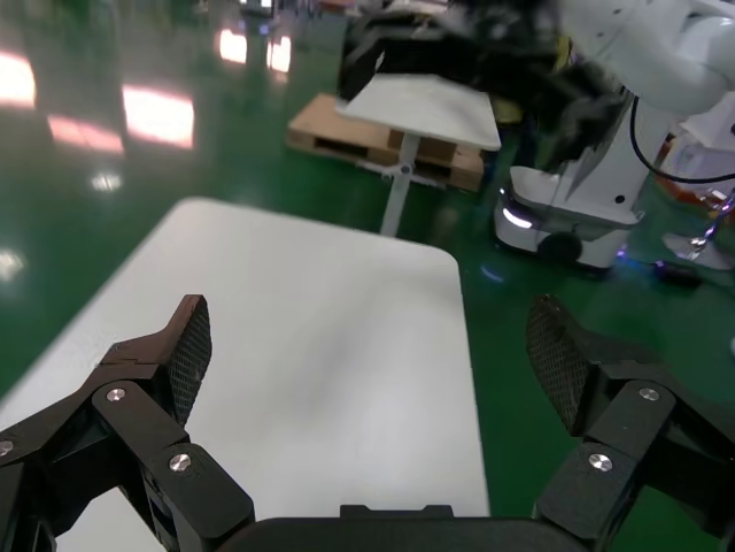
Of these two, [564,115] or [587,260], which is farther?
[587,260]

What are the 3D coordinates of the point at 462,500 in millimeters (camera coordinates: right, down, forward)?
(107, 258, 577)

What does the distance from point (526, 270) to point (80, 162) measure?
76.50 inches

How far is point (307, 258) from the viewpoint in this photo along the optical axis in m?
0.88

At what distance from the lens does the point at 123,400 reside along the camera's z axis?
0.10 meters

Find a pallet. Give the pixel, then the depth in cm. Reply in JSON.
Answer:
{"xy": [345, 131], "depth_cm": 259.0}

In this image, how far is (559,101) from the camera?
0.26 metres

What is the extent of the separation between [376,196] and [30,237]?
1493 millimetres

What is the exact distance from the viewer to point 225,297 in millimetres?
751

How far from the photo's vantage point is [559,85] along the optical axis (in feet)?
0.87

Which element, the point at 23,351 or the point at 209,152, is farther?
the point at 209,152

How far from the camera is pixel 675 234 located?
8.427ft

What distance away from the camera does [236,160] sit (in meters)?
2.43

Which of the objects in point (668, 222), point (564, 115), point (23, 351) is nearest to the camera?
point (564, 115)

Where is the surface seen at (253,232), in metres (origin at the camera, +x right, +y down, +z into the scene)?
(-0.210, -0.078, 0.901)

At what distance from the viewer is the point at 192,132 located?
2555 millimetres

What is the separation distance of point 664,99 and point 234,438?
58.0 cm

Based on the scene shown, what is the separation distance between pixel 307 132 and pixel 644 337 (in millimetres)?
1760
